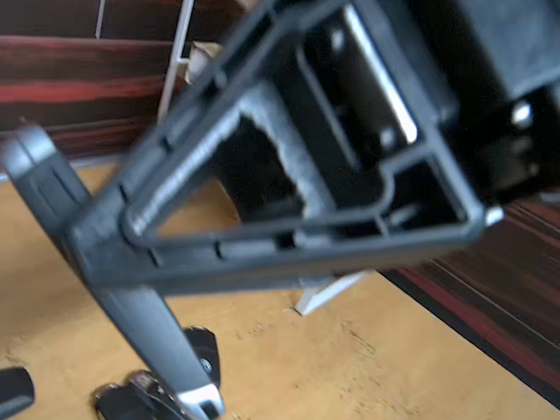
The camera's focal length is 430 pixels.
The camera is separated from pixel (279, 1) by 10.0 cm.
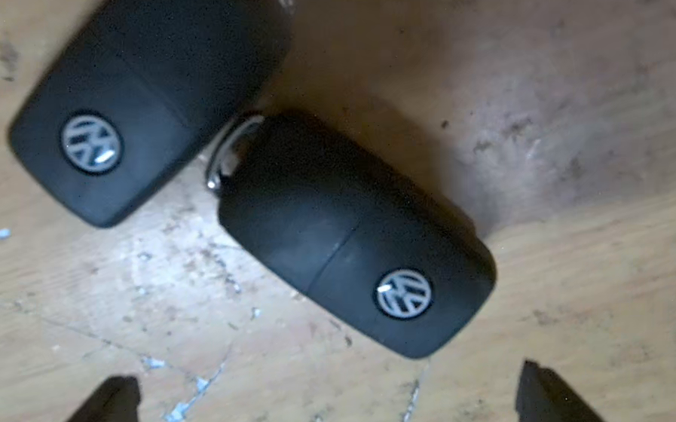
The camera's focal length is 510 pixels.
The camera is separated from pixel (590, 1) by 10.6 cm.
